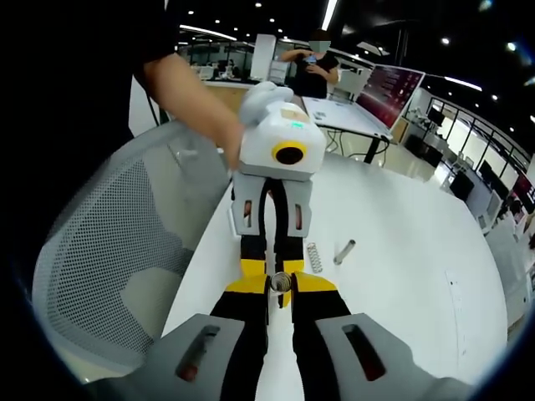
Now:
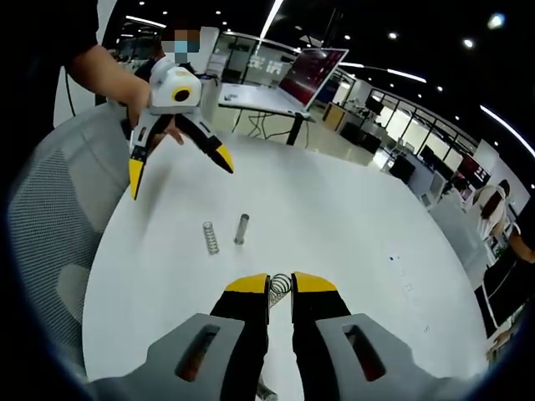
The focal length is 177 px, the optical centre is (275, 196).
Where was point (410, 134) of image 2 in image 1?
[470, 148]
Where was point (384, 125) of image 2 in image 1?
[445, 137]
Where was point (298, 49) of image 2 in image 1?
[357, 56]
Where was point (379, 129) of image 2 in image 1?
[441, 141]
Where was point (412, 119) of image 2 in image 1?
[471, 130]
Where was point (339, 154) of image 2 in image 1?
[404, 167]
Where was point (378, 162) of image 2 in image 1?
[439, 177]
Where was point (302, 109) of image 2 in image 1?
[386, 132]
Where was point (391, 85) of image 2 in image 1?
[449, 93]
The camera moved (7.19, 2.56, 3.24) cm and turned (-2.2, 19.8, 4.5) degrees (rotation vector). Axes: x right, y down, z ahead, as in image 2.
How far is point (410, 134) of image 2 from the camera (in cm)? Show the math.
Match in image 1: (470, 148)
Lens distortion: too large to triangulate
Estimated depth ≈ 417.7 cm
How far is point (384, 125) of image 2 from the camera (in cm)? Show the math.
Match in image 1: (445, 137)
Lens distortion: too large to triangulate
Estimated depth ≈ 492.5 cm
